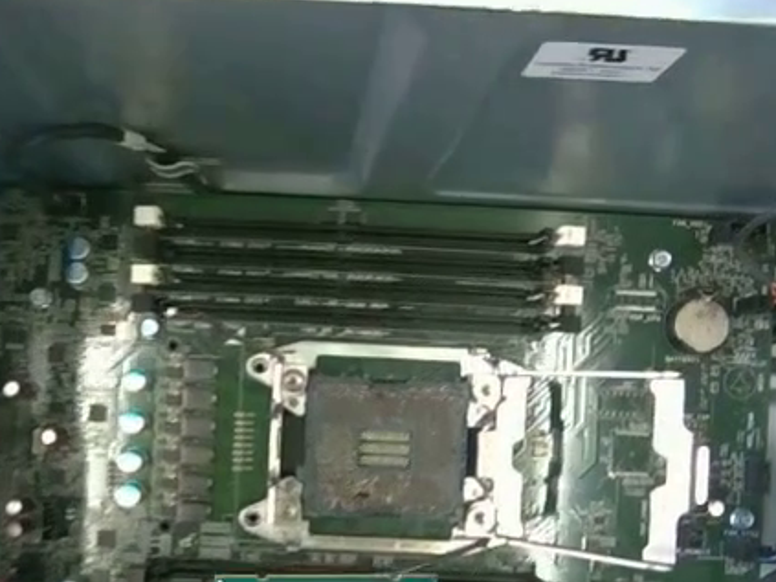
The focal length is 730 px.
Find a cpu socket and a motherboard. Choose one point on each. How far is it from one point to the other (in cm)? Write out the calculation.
Cpu socket: pixel (391, 437), depth ≈ 26.7 cm
Motherboard: pixel (507, 404), depth ≈ 26.2 cm
Offset in the image plane ≈ 4.3 cm
Depth offset = 26.7 - 26.2 = 0.5 cm
Straight-line distance = √(offset in the image plane² + depth offset²) = √(4.3² + 0.5²) = 4.3 cm
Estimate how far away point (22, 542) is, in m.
0.268
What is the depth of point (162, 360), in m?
0.269
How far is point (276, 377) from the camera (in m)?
0.266
